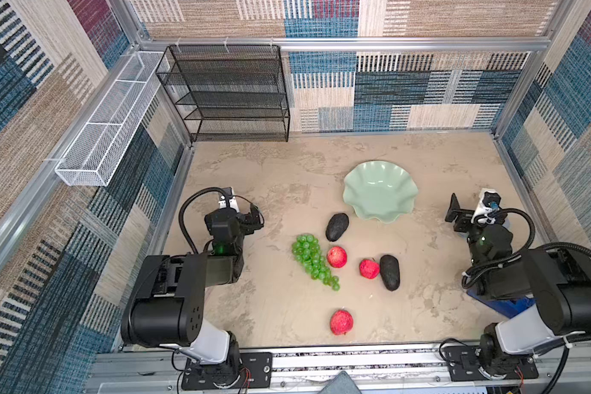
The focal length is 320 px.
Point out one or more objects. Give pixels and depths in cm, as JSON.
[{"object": "green grape bunch", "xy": [306, 248], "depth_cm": 88.8}, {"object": "red apple", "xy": [337, 256], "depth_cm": 87.7}, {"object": "dark avocado near bowl", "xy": [337, 224], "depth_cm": 93.3}, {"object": "dark avocado", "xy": [390, 272], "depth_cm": 85.8}, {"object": "pale green wavy fruit bowl", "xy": [378, 191], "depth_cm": 103.7}, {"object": "black wire shelf rack", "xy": [224, 93], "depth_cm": 112.8}]
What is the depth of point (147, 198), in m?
1.00
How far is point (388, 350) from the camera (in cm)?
78.8
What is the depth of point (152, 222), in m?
1.03
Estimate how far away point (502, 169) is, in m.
1.13
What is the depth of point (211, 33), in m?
0.95
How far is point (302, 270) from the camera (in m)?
0.89
